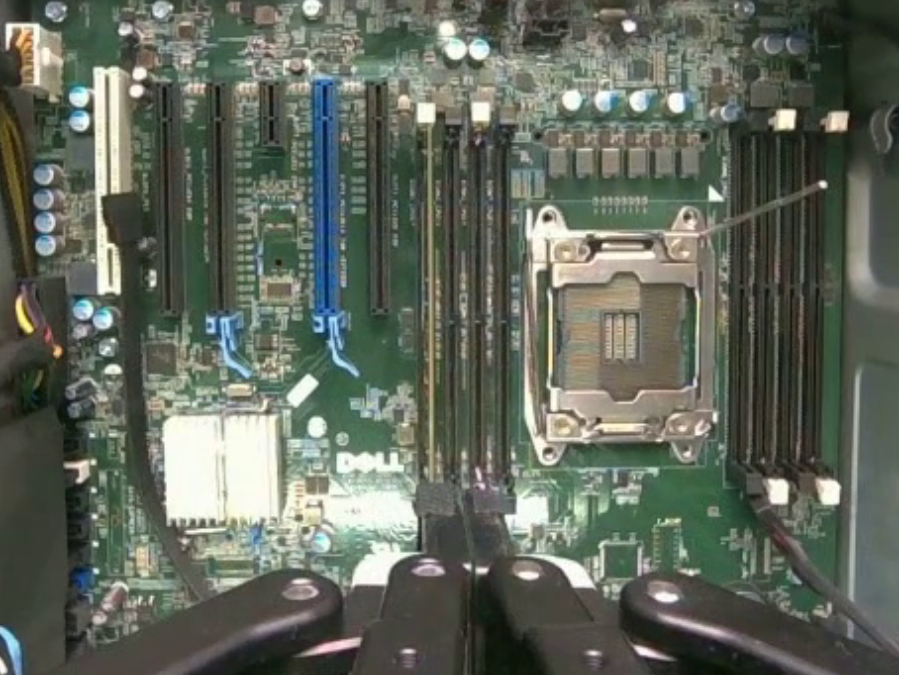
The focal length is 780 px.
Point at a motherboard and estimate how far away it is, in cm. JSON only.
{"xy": [541, 331], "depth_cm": 31.2}
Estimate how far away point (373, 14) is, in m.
0.308
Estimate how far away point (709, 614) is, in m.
0.096
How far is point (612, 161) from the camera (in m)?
0.304
